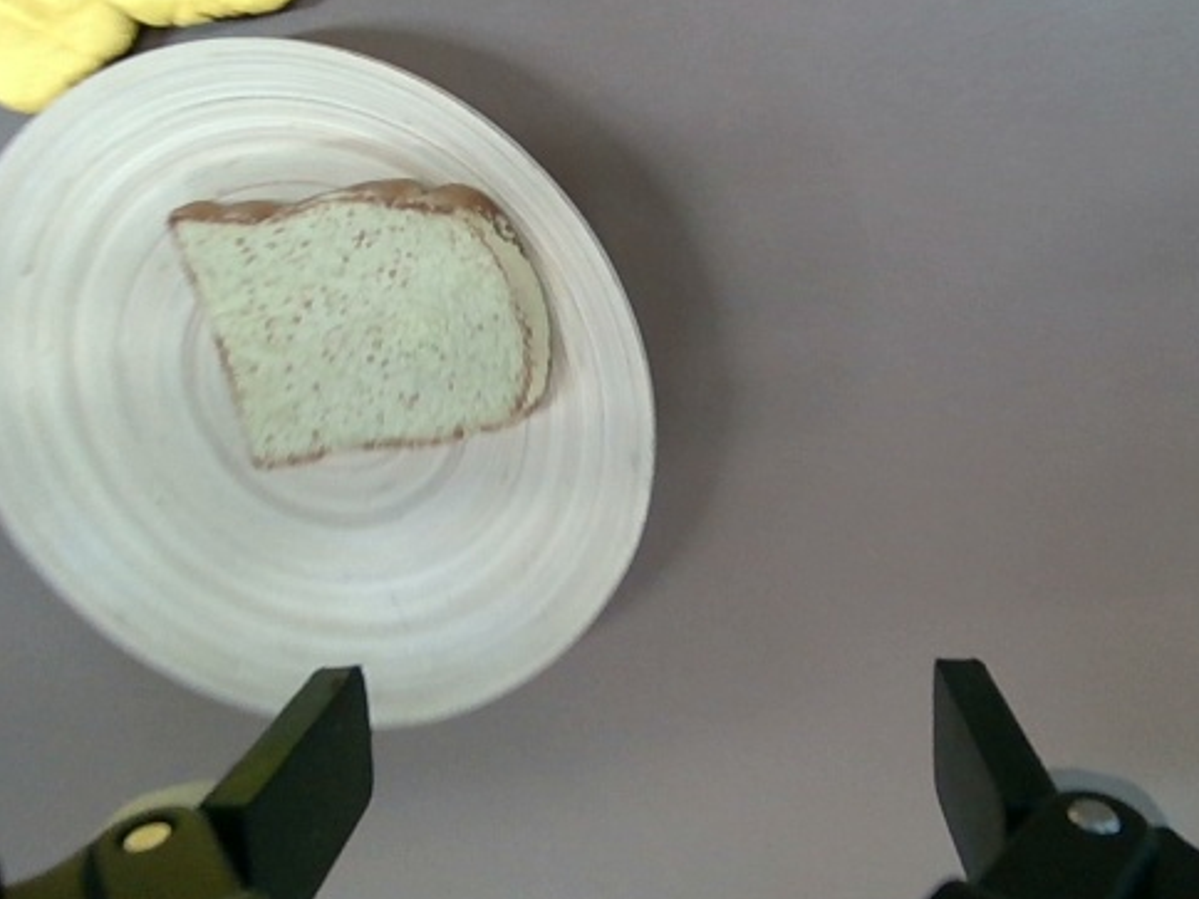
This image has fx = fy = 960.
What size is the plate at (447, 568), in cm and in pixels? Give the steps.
Physical size ≈ 30.4 cm
Edge pixels: (35, 117), (566, 648)
Size in the image = √((566 - 35)² + (648 - 117)²) = 751 px
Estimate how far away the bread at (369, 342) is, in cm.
41.2
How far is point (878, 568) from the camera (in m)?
0.44
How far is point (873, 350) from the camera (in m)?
0.41
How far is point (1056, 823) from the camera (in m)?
0.10
